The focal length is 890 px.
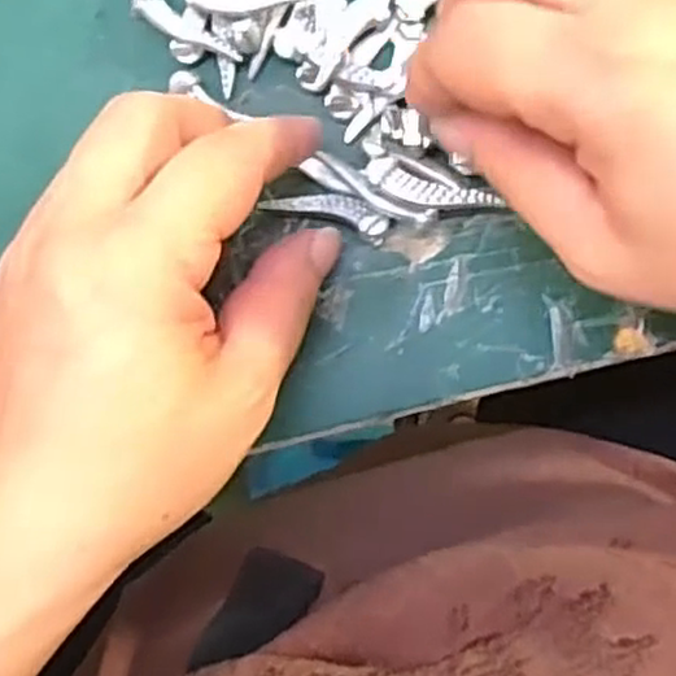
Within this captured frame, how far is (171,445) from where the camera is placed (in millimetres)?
201

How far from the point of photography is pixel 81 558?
7.86 inches

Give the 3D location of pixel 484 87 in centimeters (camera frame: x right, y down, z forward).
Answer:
(3.1, -5.3, 18.2)

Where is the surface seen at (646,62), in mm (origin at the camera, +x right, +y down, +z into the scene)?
(57, -51, 160)

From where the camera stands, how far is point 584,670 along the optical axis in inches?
7.62

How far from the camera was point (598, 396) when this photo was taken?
1.535 ft

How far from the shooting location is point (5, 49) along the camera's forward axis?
0.886 feet

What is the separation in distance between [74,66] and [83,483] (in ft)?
0.46

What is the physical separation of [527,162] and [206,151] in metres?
0.07

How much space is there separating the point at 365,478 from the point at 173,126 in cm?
22.0

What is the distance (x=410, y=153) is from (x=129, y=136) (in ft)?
0.27

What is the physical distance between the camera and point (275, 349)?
0.733 feet

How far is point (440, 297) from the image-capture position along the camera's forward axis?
10.20 inches

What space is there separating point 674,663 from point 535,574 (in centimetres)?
4.6

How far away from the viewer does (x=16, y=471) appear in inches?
7.88

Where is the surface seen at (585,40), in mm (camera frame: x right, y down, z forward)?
(48, -57, 166)

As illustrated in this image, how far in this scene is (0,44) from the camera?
0.27 m
